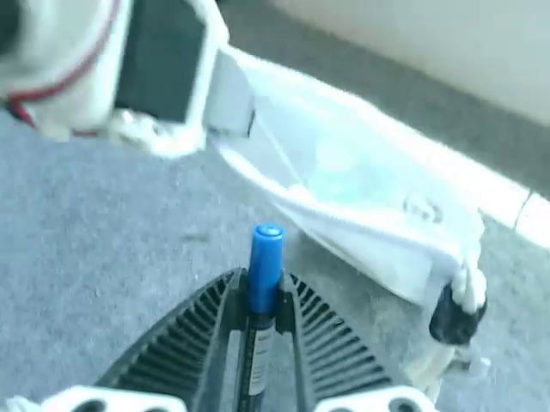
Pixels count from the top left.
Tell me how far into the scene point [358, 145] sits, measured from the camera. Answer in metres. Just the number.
0.160

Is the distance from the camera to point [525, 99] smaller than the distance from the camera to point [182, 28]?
No.

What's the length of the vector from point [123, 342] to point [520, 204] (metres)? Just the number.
0.374

